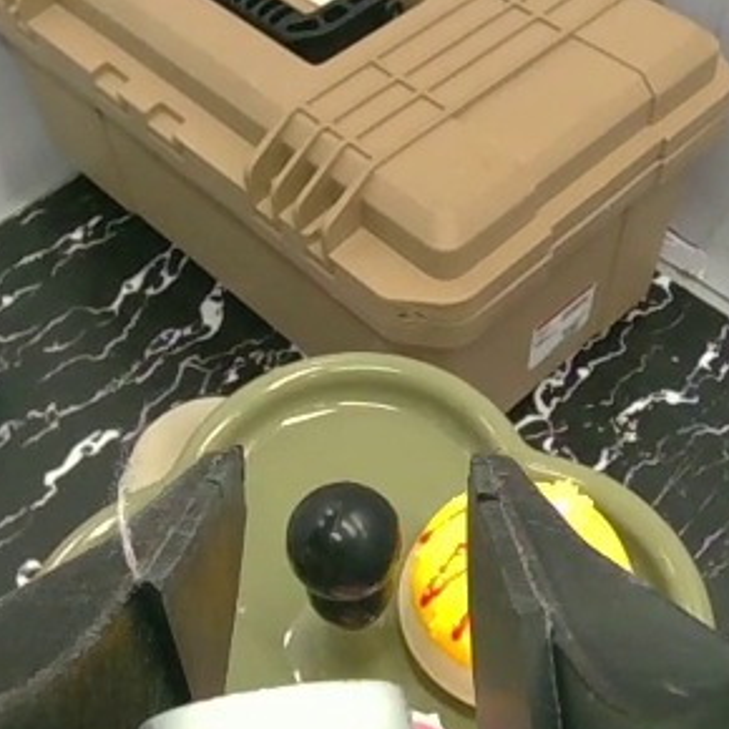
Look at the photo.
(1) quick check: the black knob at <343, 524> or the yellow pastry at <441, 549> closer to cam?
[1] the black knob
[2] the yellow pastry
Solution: 1
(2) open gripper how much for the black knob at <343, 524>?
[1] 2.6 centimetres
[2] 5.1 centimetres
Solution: 1
